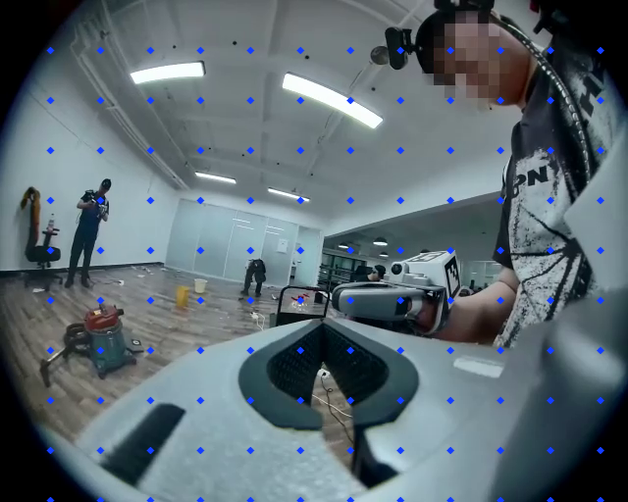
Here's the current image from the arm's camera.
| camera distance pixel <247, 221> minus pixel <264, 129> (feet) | 6.8 |
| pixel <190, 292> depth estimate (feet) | 8.2 |
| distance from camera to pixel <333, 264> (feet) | 20.0 |
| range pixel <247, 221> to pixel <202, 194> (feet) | 6.4 |
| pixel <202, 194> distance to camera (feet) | 14.0 |
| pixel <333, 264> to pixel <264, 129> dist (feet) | 16.8 |
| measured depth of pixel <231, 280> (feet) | 14.8 |
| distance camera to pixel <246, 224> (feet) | 15.9 |
